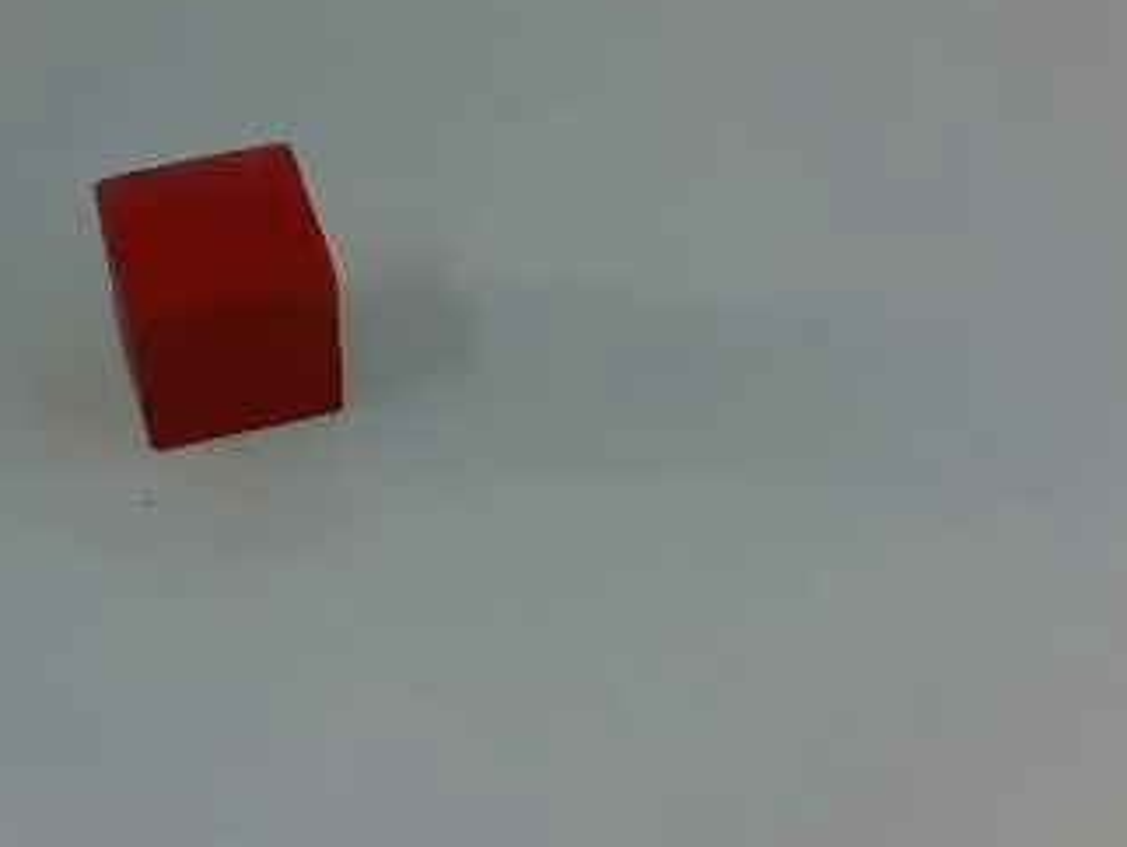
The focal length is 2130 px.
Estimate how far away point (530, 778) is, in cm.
45.9
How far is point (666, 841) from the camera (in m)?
0.447
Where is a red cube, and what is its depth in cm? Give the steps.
Pixel: (222, 267)
Endpoints: (197, 159), (254, 429)
Apparent size = √((254 - 197)² + (429 - 159)²) = 276 px
Physical size ≈ 6.7 cm
Distance = focal length × physical size / apparent size = 2130 × 6.7 / 276 = 51.7 cm
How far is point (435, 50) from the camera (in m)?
0.620
